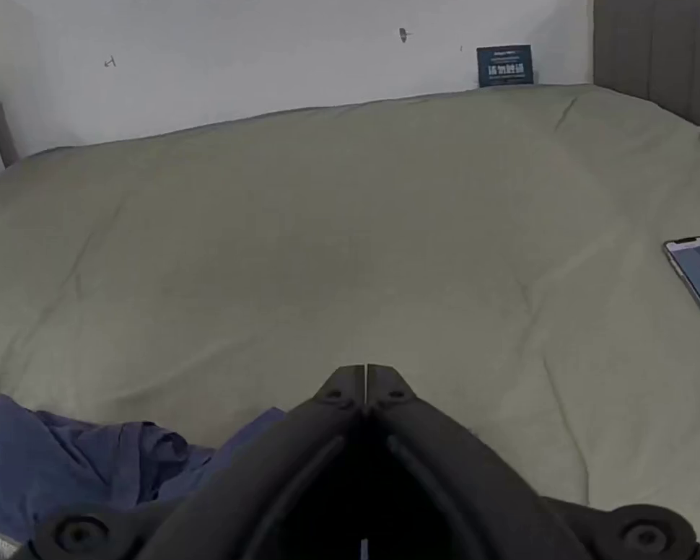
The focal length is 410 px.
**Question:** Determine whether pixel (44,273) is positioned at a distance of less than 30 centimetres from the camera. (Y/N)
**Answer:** N

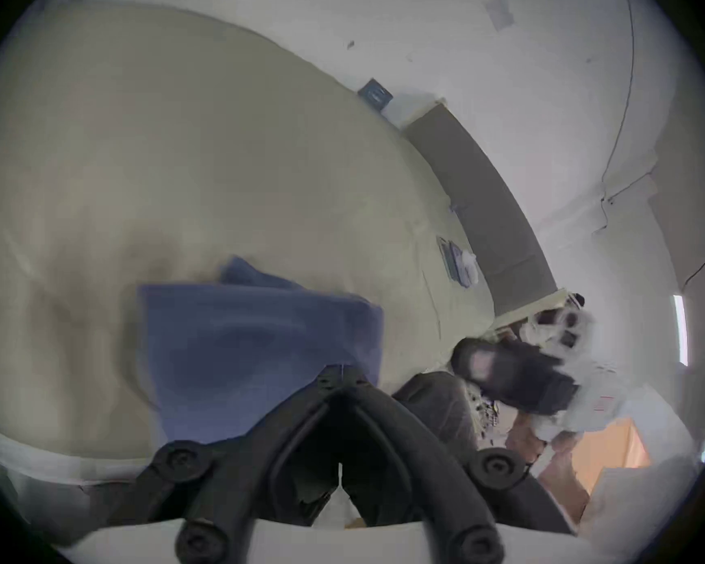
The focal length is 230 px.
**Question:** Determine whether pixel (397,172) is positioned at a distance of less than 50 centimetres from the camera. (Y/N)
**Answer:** N

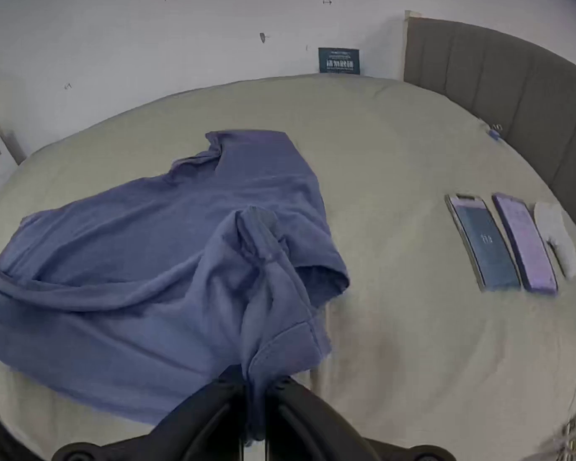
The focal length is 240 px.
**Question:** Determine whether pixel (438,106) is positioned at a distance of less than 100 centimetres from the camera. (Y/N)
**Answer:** Y

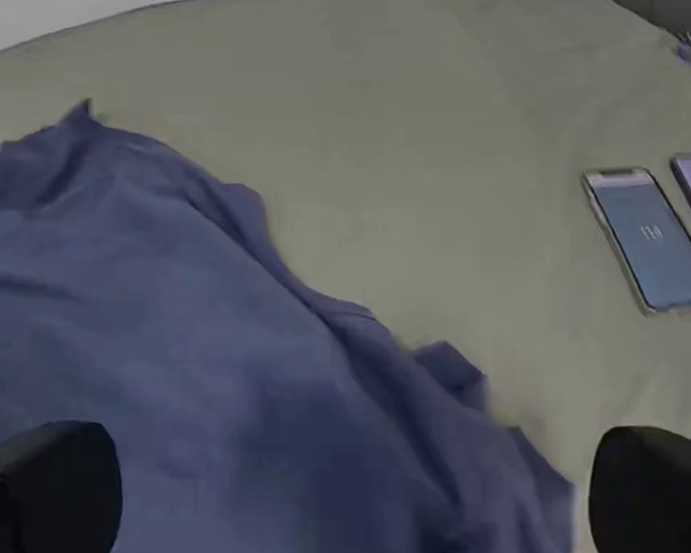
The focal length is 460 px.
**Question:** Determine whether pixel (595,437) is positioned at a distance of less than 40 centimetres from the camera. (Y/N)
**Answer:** Y

